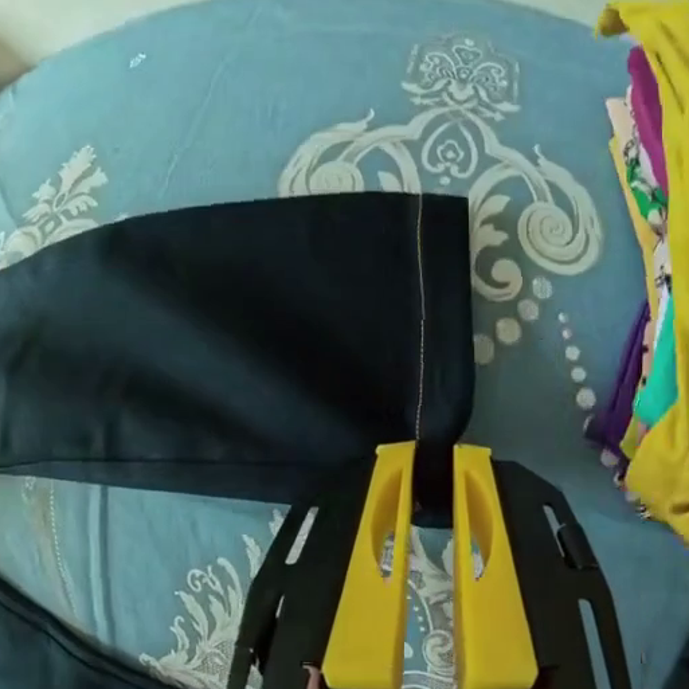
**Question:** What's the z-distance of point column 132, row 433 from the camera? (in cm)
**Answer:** 25.7

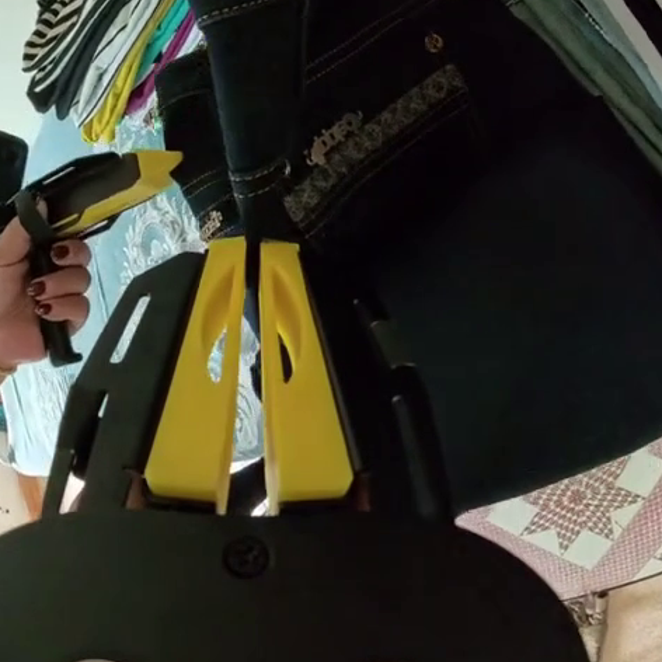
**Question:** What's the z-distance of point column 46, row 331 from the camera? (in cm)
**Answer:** 21.9

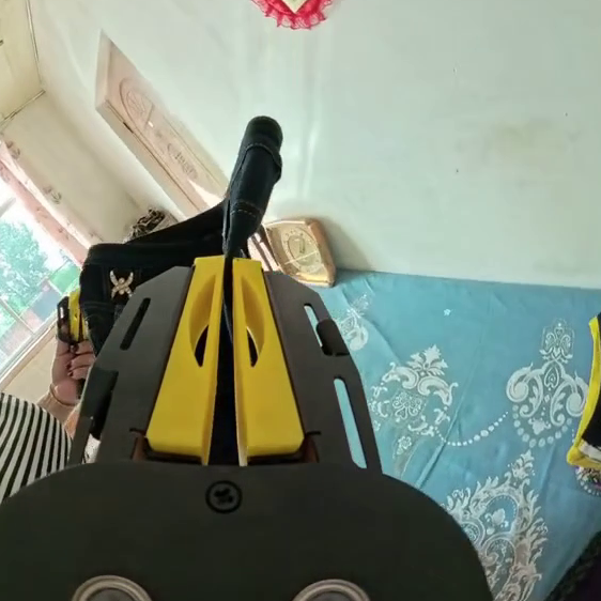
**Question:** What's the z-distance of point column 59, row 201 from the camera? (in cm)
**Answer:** 284.7

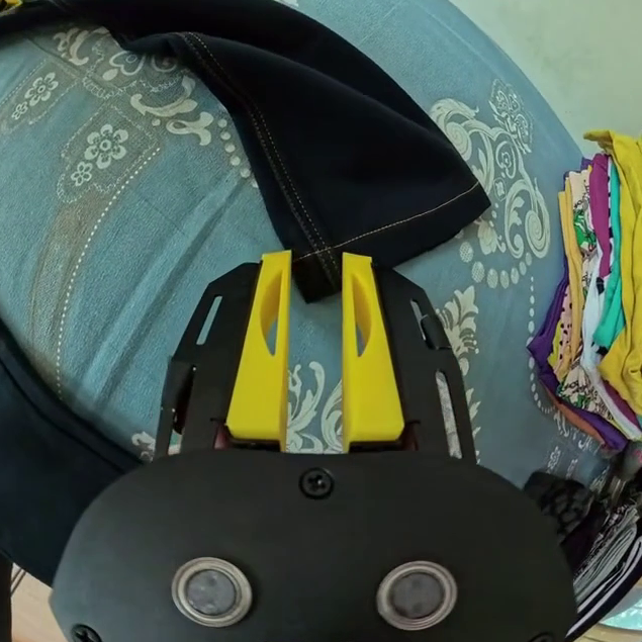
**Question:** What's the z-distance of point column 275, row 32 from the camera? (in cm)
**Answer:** 15.8

